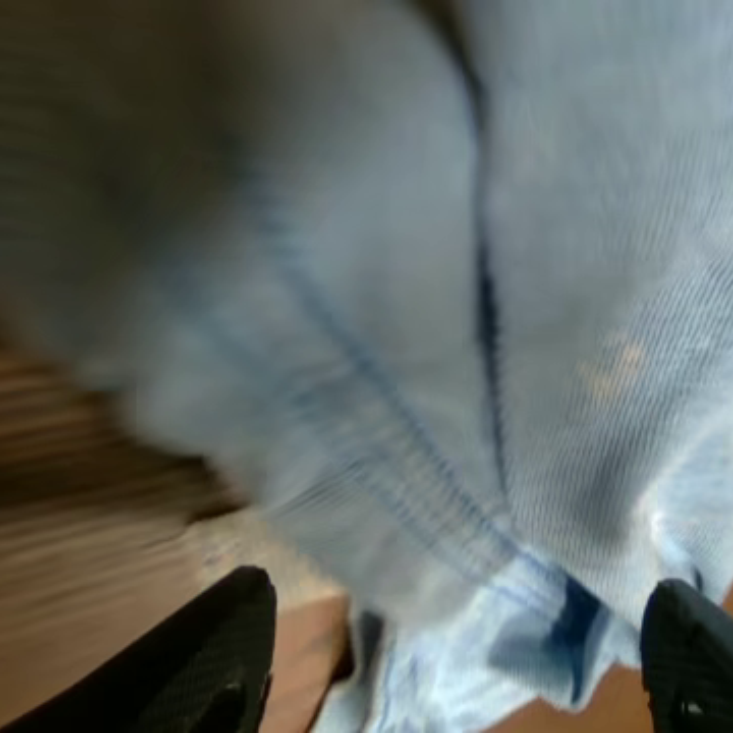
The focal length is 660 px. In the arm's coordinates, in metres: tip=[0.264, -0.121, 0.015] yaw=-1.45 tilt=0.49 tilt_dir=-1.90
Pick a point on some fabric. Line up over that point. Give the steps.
Fabric: at (505, 304)
Where the gripper would land: (392, 478)
Gap right in the image ≈ 0.010 m
Gap up in the image ≈ 0.043 m
Image right, in the arm's axes = (cos(yaw), sin(yaw)) = (cos(-1.45), sin(-1.45)) = (0.121, -0.993)
Image up, in the arm's axes = (-sin(yaw), cos(yaw)) = (0.993, 0.121)
Move = gap right · image right + gap up · image up = 0.010 · (0.121, -0.993) + 0.043 · (0.993, 0.121) = (0.044, -0.005) m
Target = tip + move = (0.264, -0.121) + (0.044, -0.005) = (0.308, -0.126) m
Distance to move = √(0.044² + (-0.005)²) = 0.044 m
Lined up before moving (within 0.02 m)? 0.044 ≥ 0.02, so no
